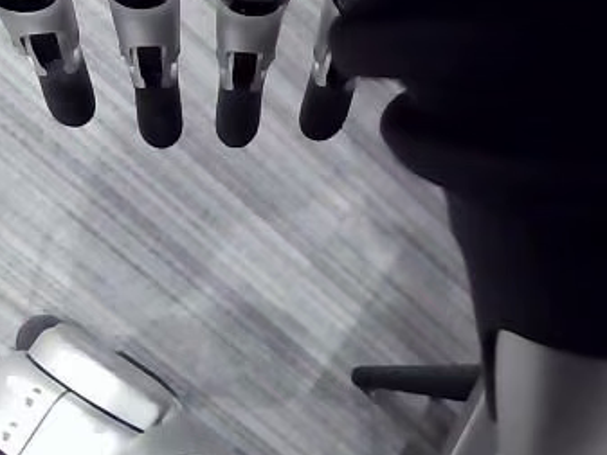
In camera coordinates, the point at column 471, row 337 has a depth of 83 cm.
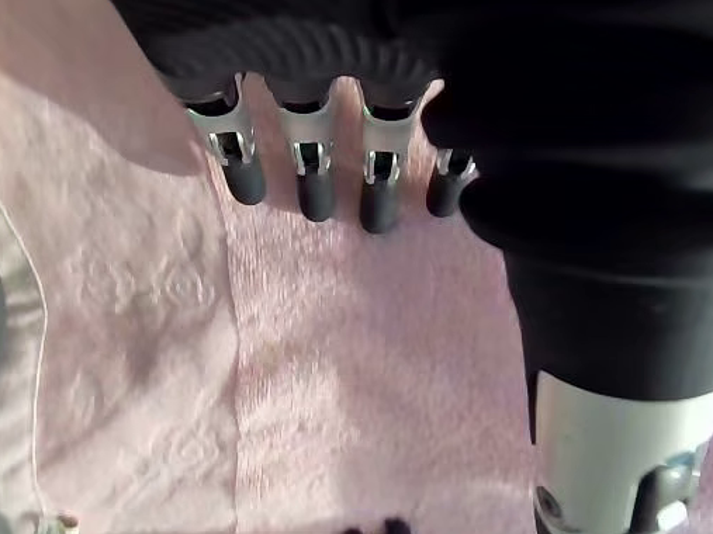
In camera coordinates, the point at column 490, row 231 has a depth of 7 cm.
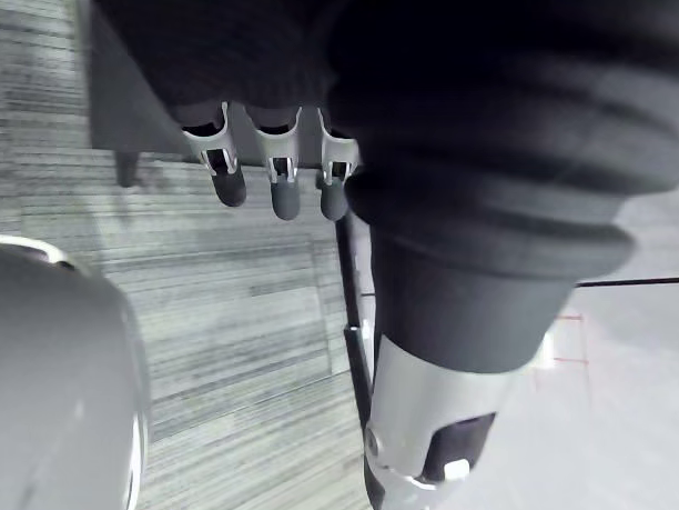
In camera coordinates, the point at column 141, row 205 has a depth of 55 cm.
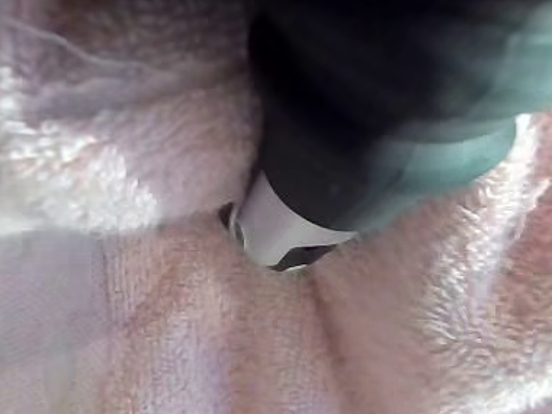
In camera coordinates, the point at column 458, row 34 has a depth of 6 cm.
